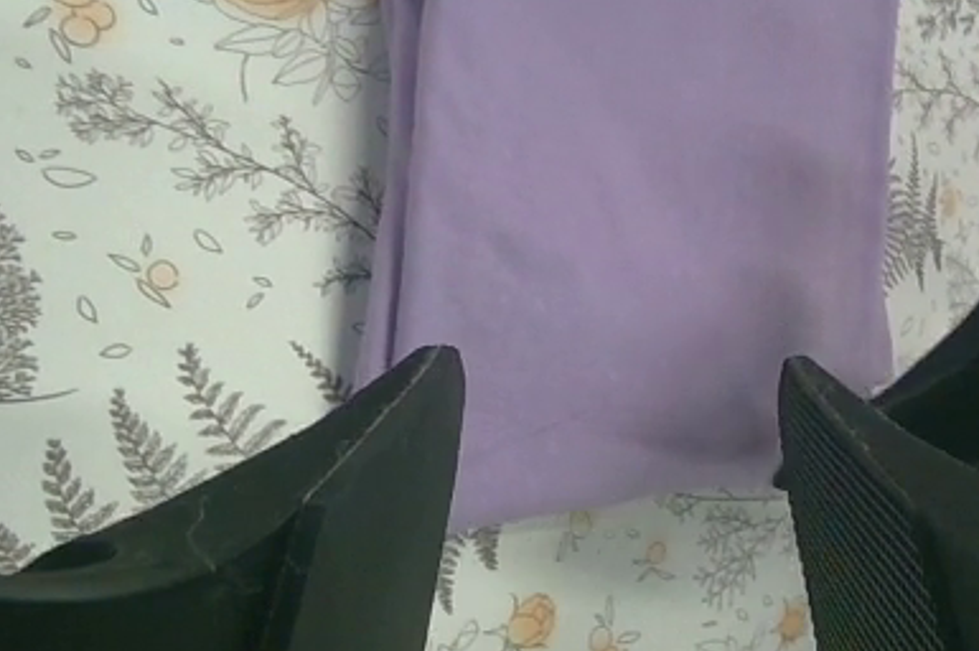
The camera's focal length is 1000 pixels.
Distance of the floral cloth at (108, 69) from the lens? 243 millimeters
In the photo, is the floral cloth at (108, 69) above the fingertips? Yes
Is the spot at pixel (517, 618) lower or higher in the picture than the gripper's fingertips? Lower
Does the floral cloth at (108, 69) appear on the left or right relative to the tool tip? Left
